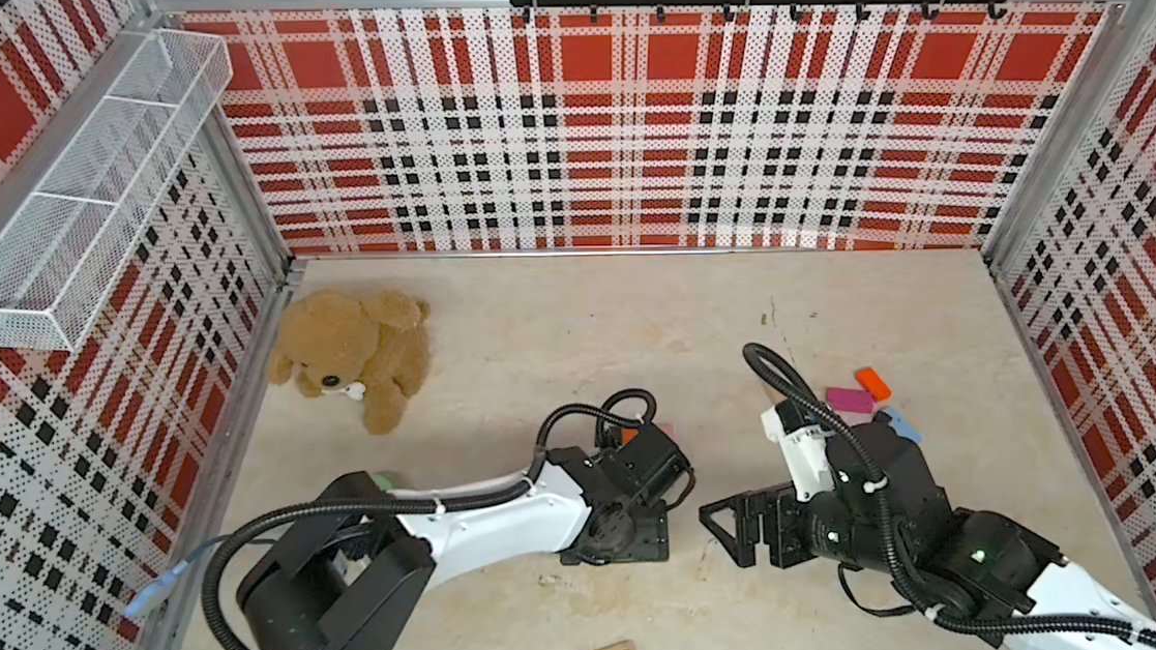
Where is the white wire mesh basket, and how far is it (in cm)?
(38, 282), 69.4 cm
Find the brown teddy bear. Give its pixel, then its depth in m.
(373, 350), 0.957 m
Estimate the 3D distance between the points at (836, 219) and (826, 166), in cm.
11.8
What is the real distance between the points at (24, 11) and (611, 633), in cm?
87.9
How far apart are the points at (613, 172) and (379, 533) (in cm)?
77.5
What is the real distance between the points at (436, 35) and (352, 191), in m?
0.32
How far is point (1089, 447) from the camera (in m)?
1.06
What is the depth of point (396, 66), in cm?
101.1
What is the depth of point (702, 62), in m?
1.02
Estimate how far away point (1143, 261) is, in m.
0.94
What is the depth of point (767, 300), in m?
1.18
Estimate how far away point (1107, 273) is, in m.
1.01
